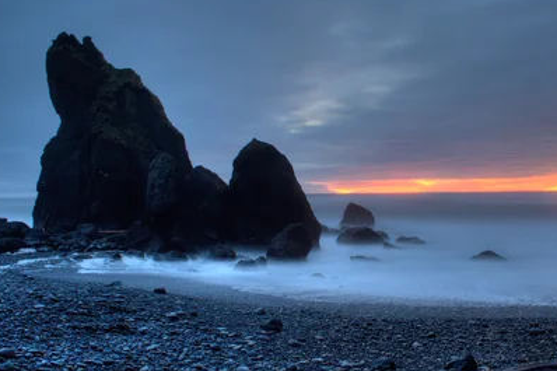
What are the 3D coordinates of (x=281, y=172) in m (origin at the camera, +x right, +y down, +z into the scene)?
(0.29, -0.81, 33.70)

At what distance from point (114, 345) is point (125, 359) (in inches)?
32.9

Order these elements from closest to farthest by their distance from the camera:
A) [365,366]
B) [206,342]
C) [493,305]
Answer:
[365,366] → [206,342] → [493,305]

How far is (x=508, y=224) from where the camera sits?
5927cm

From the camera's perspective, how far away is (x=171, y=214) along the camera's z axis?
1342 inches

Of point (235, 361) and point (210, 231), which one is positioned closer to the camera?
point (235, 361)

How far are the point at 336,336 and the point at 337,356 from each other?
1477mm

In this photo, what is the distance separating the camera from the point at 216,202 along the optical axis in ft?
113

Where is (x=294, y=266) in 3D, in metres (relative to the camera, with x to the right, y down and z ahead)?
(0.90, 4.45, 26.89)

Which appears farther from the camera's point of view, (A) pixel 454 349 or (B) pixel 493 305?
(B) pixel 493 305

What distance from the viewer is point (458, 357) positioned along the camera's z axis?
290 inches

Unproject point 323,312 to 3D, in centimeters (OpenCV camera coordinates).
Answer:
(114, 319, 1219)

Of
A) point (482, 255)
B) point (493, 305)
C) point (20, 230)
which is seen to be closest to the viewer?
point (493, 305)

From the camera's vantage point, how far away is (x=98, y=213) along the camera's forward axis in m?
43.7

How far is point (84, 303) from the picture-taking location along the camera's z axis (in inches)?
428

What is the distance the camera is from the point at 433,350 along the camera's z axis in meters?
8.22

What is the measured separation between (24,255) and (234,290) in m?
15.9

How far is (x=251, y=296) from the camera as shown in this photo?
1634 centimetres

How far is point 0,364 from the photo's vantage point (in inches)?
240

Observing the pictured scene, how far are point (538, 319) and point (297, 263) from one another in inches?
679

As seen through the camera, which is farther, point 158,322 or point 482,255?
point 482,255

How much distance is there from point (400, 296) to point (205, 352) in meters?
11.2

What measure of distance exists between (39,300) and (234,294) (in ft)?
22.2
